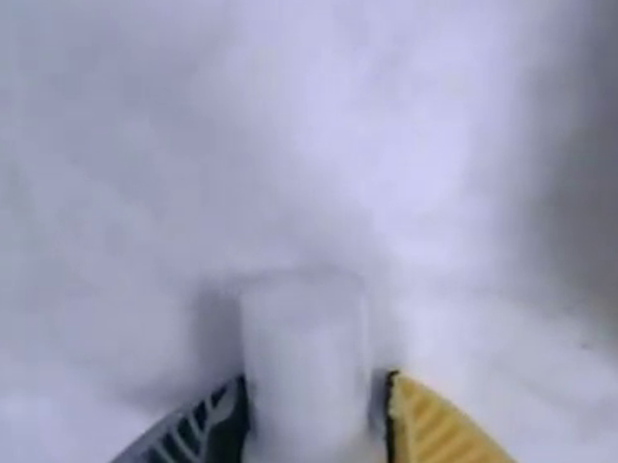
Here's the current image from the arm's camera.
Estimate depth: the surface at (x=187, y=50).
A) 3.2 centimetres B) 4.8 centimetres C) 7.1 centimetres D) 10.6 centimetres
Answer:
D
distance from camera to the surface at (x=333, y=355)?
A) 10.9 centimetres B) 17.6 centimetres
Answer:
A
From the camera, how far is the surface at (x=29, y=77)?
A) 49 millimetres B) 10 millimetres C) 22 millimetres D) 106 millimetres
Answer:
D
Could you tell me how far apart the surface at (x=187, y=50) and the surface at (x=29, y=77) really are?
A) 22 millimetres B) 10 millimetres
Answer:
A
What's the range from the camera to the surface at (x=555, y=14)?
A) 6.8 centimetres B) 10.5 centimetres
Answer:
B
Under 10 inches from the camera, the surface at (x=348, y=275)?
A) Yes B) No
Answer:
A
